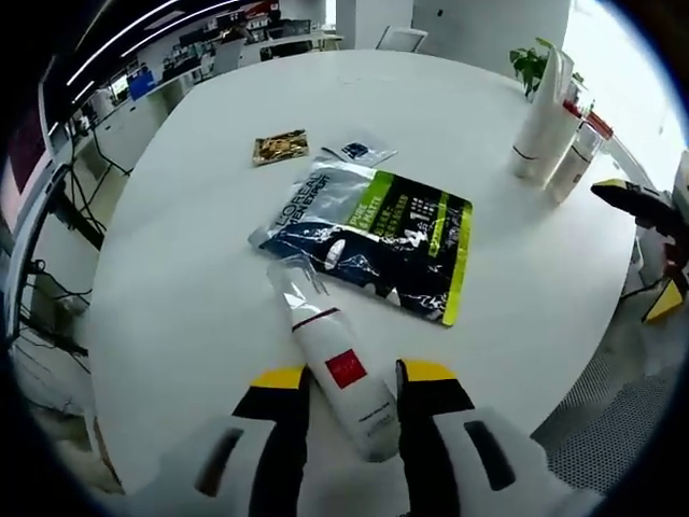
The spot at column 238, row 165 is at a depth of 224 mm.
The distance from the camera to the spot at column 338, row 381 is 97 mm.
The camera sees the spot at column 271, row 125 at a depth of 270 mm.
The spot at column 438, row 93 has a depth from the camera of 367 mm.
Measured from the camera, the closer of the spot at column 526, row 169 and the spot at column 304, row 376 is the spot at column 304, row 376.
